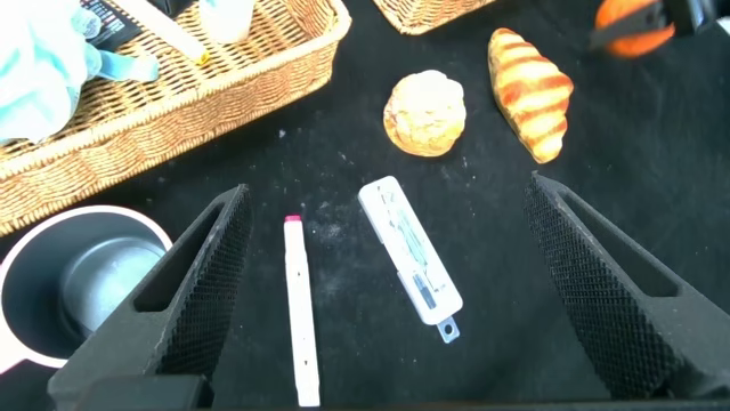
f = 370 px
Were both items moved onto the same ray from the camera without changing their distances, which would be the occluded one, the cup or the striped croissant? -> The striped croissant
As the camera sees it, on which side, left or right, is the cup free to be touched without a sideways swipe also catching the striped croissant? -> Left
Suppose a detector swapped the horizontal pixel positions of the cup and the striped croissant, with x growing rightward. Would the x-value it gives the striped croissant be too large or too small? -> Too small
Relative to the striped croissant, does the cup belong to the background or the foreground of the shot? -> The foreground
